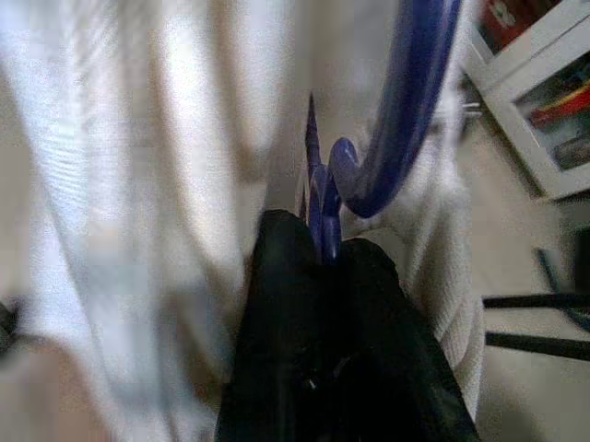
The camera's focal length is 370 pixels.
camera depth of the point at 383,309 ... 6 cm.
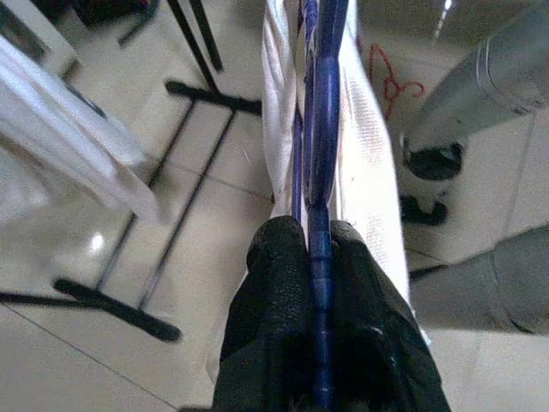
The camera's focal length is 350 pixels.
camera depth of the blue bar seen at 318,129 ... 7 cm.
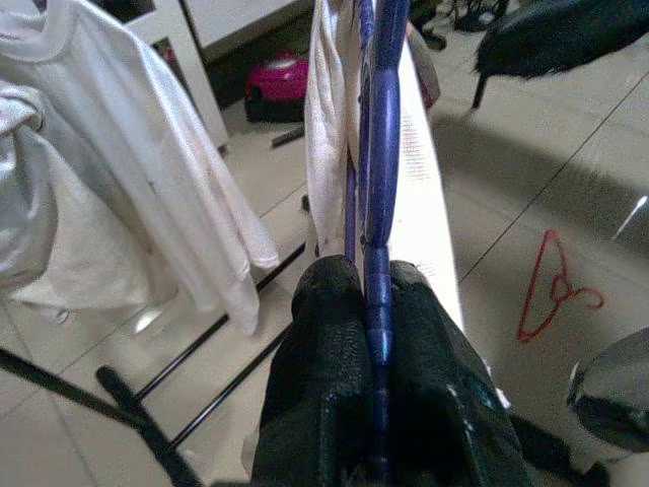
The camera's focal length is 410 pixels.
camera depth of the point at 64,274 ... 43 cm.
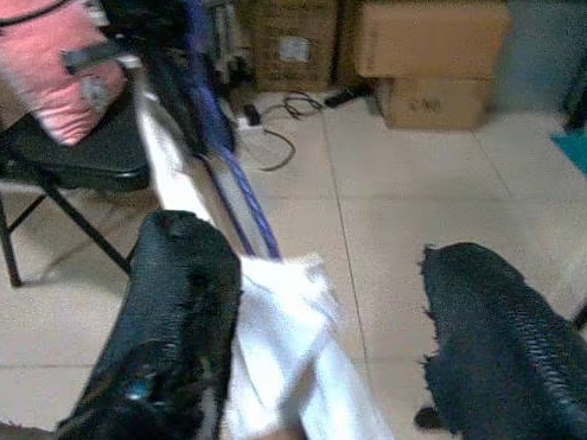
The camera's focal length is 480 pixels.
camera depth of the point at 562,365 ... 6 cm.
